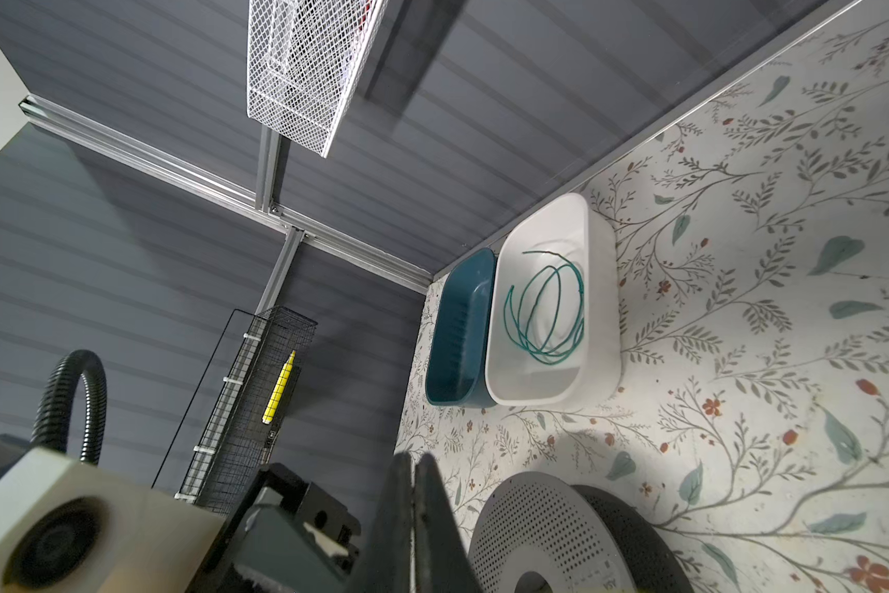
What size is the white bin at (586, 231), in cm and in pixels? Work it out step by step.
True span ~ 24.9 cm
Edge pixels: (552, 201), (552, 409)
Span in pixels = 409 - 201 = 208 px
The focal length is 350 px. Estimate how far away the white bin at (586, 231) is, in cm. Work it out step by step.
Depth = focal length * true span / span in pixels = 350 * 24.9 / 208 = 41.9 cm
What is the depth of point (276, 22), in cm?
32.1
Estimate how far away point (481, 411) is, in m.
0.55
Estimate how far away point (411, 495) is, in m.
0.07
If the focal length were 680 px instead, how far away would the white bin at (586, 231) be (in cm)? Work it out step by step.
Depth = focal length * true span / span in pixels = 680 * 24.9 / 208 = 81.4 cm
